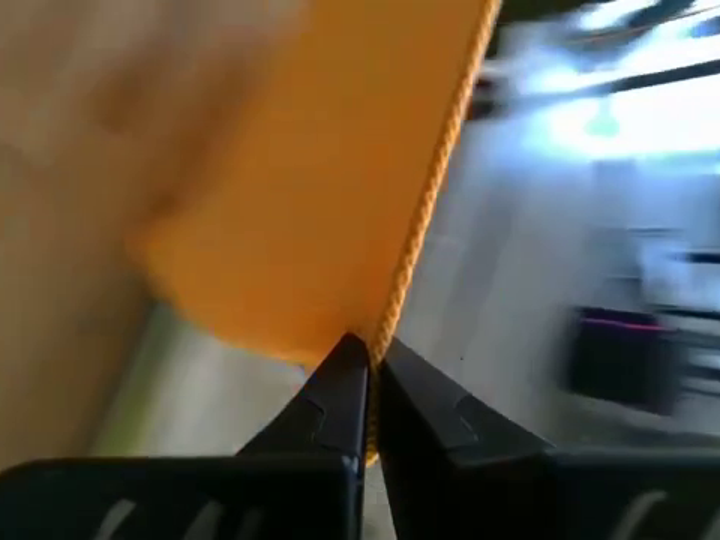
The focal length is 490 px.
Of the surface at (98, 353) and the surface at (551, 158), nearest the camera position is the surface at (98, 353).
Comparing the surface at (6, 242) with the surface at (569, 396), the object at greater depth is the surface at (569, 396).
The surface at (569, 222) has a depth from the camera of 115.9 inches.
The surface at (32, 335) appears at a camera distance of 13.4 inches.
